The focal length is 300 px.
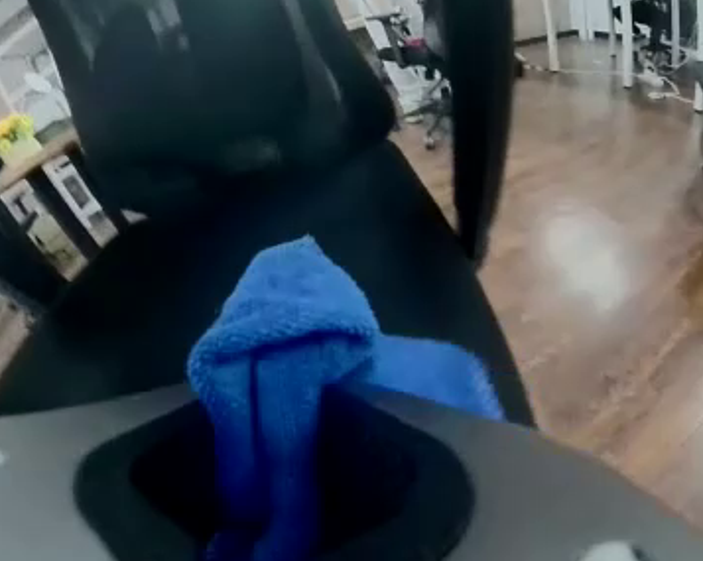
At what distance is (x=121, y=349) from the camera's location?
0.709 ft

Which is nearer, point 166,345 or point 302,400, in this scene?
point 302,400

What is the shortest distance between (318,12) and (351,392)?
14.83 inches

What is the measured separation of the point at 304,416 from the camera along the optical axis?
86mm

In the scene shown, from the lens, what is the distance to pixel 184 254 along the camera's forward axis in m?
0.305

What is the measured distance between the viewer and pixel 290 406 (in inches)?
3.32

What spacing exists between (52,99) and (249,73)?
3.942 feet

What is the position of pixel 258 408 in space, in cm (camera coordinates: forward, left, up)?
(8.2, 2.5, -3.8)

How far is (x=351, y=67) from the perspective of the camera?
305 mm

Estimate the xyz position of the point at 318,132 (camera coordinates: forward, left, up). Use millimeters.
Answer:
(351, 37, 188)

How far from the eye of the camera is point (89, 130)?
300 mm

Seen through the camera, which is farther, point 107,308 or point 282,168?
point 282,168

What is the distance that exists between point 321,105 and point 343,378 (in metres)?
0.342

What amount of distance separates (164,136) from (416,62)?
5.002 feet

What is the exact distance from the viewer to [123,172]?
0.352 meters

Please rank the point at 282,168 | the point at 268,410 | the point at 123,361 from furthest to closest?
1. the point at 282,168
2. the point at 123,361
3. the point at 268,410

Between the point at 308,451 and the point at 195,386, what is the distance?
4.0cm

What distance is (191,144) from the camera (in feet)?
1.108

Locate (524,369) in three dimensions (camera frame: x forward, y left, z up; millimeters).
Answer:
(711, -423, -220)

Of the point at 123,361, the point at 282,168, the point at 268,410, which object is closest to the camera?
the point at 268,410

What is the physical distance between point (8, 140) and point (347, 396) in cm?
112.3

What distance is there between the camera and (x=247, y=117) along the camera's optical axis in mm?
324

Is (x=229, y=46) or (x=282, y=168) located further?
(x=282, y=168)
